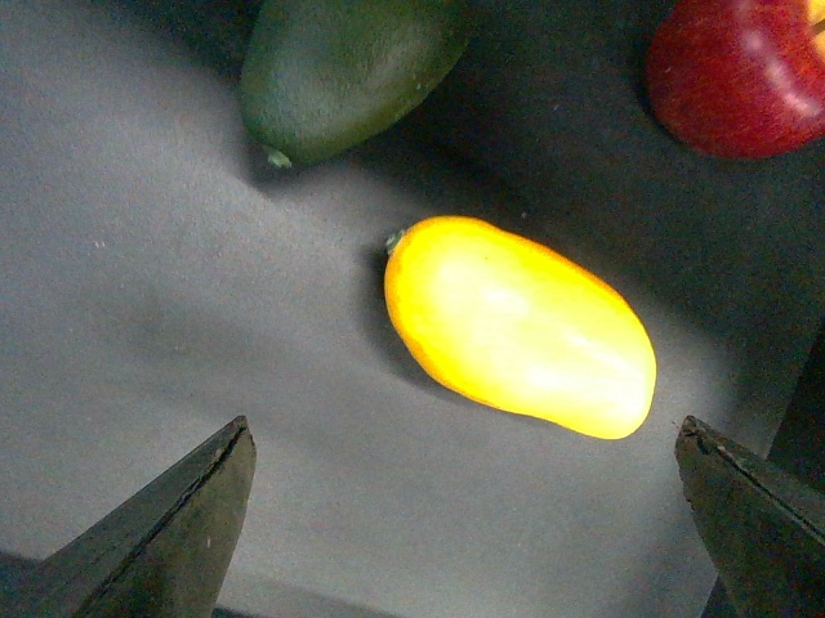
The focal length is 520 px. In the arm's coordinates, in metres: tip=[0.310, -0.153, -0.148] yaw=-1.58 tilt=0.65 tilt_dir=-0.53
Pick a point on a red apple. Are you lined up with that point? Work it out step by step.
Red apple: pixel (735, 70)
Spot straight below the gripper: (341, 380)
Offset right in the image: about 0.125 m
Offset up in the image: about 0.113 m
Image right, in the arm's axes = (cos(yaw), sin(yaw)) = (cos(-1.58), sin(-1.58)) = (-0.009, -1.000)
Image up, in the arm's axes = (-sin(yaw), cos(yaw)) = (1.000, -0.009)
Move = offset right * image right + offset up * image up = 0.125 * (-0.009, -1.000) + 0.113 * (1.000, -0.009) = (0.112, -0.126) m
Target = tip + move = (0.310, -0.153) + (0.112, -0.126) = (0.422, -0.279) m
Length of the move = sqrt(0.112^2 + (-0.126)^2) = 0.169 m
Lined up (within 0.02 m)? 0.169 >= 0.02, so no
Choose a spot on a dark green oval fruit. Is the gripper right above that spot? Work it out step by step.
Dark green oval fruit: pixel (342, 65)
Spot straight below the gripper: (341, 380)
Offset right in the image: about -0.013 m
Offset up in the image: about 0.093 m
Image right, in the arm's axes = (cos(yaw), sin(yaw)) = (cos(-1.58), sin(-1.58)) = (-0.009, -1.000)
Image up, in the arm's axes = (-sin(yaw), cos(yaw)) = (1.000, -0.009)
Move = offset right * image right + offset up * image up = -0.013 * (-0.009, -1.000) + 0.093 * (1.000, -0.009) = (0.093, 0.012) m
Target = tip + move = (0.310, -0.153) + (0.093, 0.012) = (0.403, -0.141) m
Length of the move = sqrt(0.093^2 + 0.012^2) = 0.094 m
Lined up (within 0.02 m)? 0.094 >= 0.02, so no
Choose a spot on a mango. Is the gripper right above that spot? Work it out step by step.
Mango: pixel (514, 321)
Spot straight below the gripper: (341, 380)
Offset right in the image: about 0.048 m
Offset up in the image: about 0.022 m
Image right, in the arm's axes = (cos(yaw), sin(yaw)) = (cos(-1.58), sin(-1.58)) = (-0.009, -1.000)
Image up, in the arm's axes = (-sin(yaw), cos(yaw)) = (1.000, -0.009)
Move = offset right * image right + offset up * image up = 0.048 * (-0.009, -1.000) + 0.022 * (1.000, -0.009) = (0.022, -0.048) m
Target = tip + move = (0.310, -0.153) + (0.022, -0.048) = (0.332, -0.201) m
Length of the move = sqrt(0.022^2 + (-0.048)^2) = 0.053 m
Lined up (within 0.02 m)? 0.053 >= 0.02, so no
